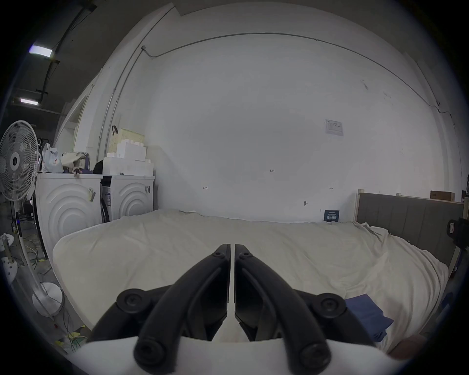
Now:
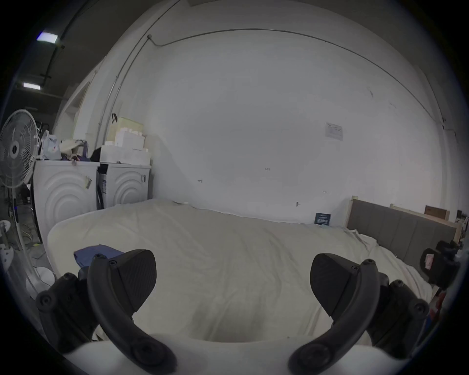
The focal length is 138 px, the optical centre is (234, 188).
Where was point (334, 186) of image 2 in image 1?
[340, 181]
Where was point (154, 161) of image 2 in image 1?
[157, 172]
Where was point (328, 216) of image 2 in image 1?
[337, 212]
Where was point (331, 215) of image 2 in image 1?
[339, 211]
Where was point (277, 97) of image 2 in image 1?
[275, 99]
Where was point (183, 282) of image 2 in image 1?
hidden
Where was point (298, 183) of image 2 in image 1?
[304, 182]
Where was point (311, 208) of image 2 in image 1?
[318, 205]
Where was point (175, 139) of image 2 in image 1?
[177, 148]
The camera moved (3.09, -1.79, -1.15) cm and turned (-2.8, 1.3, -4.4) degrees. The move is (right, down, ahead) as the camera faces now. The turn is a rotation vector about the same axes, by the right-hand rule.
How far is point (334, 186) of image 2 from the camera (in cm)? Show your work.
Match in image 1: (340, 181)
Lens distortion: too large to triangulate
Estimated depth ≈ 115.3 cm
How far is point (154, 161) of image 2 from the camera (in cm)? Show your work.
Match in image 1: (157, 172)
Lens distortion: too large to triangulate
Estimated depth ≈ 146.3 cm
